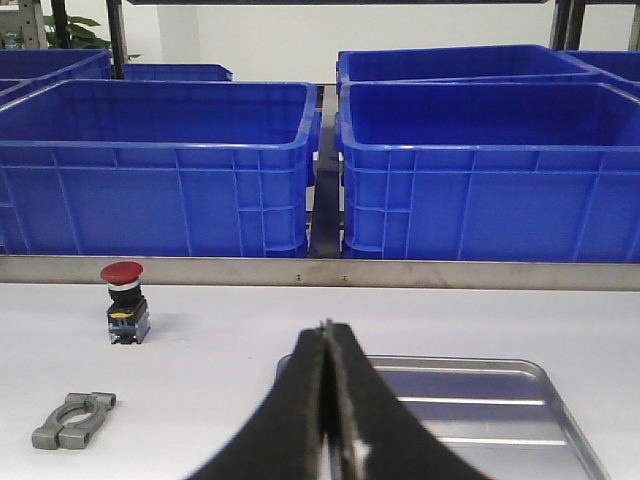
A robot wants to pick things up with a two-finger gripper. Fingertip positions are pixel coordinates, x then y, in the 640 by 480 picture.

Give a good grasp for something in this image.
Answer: [[39, 420], [115, 425]]

